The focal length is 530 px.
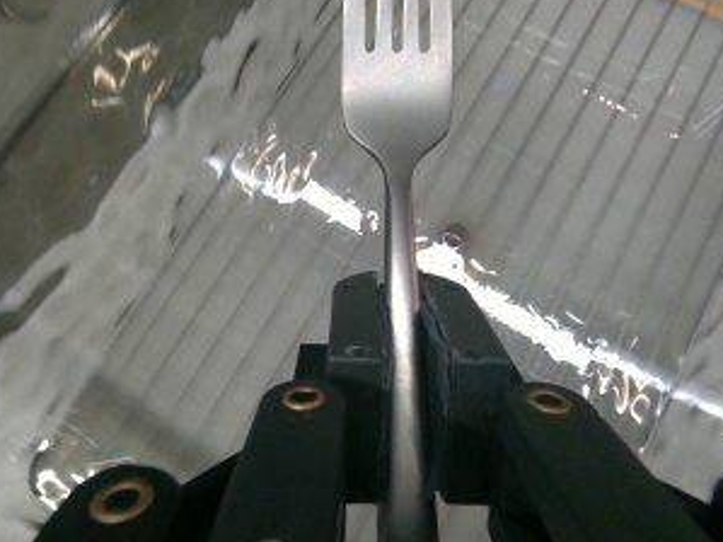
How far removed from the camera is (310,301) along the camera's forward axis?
0.159 m

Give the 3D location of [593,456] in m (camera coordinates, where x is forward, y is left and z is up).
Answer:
(0.060, -0.026, -0.021)

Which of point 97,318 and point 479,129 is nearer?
point 97,318

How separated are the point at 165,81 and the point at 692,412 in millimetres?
155

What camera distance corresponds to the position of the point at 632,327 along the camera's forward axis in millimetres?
155

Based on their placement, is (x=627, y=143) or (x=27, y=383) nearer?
(x=27, y=383)

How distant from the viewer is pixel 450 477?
77mm

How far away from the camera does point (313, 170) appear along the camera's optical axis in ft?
0.551

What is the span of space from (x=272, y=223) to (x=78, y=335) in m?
0.063

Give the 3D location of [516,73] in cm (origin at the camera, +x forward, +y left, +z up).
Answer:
(17.6, -5.1, 6.5)

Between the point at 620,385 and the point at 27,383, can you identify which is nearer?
the point at 27,383

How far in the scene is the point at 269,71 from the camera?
16.2 cm

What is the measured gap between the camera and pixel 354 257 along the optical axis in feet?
0.529

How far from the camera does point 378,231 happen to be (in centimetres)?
16.3

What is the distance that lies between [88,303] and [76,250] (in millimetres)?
20

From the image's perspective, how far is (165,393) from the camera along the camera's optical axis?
15.3cm
